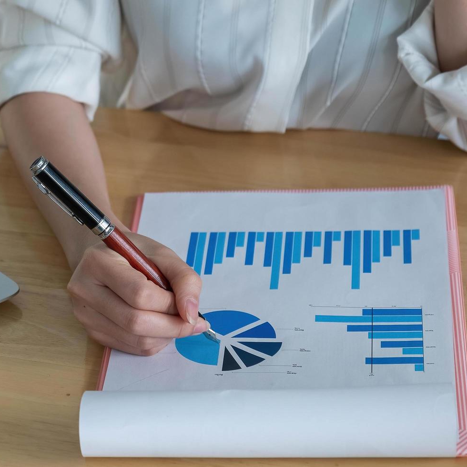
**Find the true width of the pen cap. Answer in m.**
0.014

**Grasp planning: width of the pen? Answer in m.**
0.012

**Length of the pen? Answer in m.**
0.150

